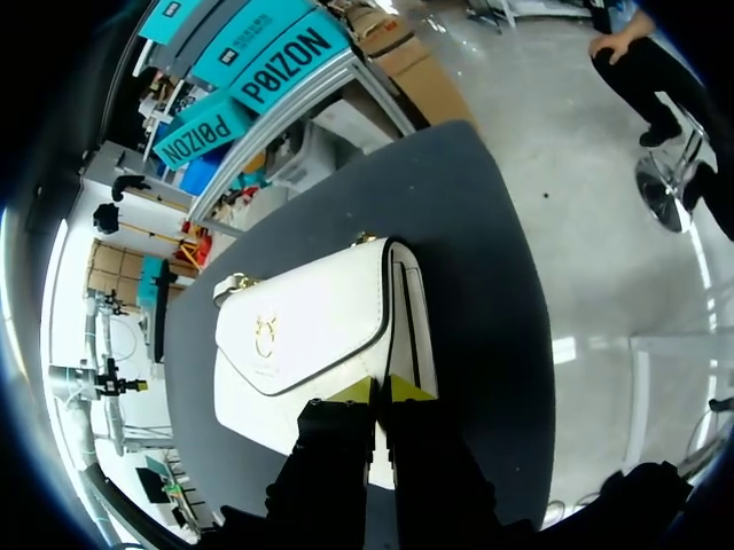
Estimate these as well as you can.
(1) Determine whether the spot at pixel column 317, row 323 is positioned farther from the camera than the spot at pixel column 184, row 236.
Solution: Nope
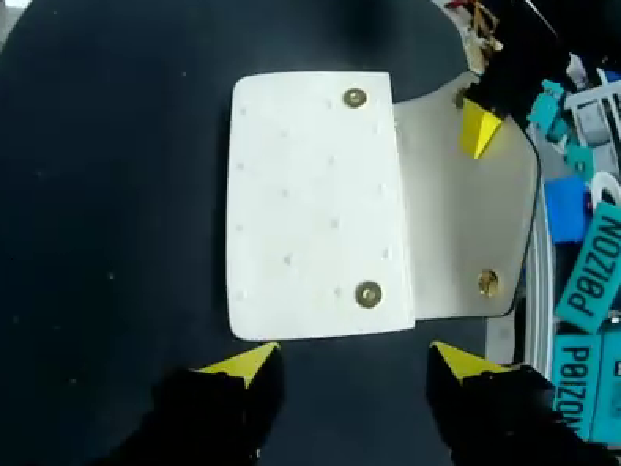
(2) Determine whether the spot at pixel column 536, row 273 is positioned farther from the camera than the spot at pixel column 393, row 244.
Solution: Yep
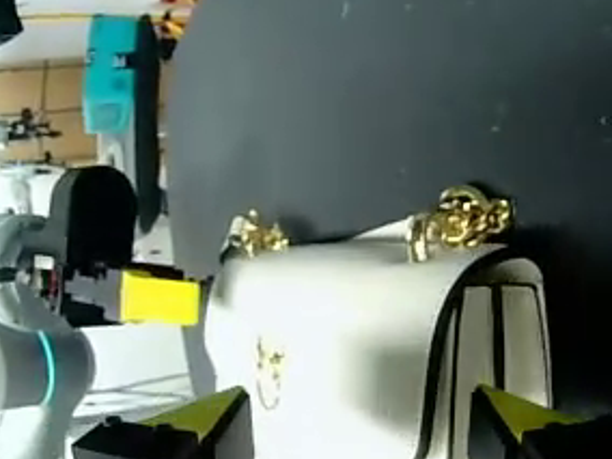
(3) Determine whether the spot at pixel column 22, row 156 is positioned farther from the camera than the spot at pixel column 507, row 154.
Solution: Yep
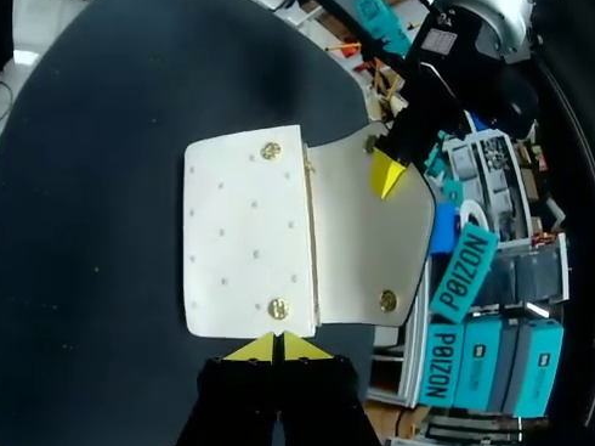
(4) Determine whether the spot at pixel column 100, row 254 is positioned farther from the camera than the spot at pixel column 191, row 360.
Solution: Nope
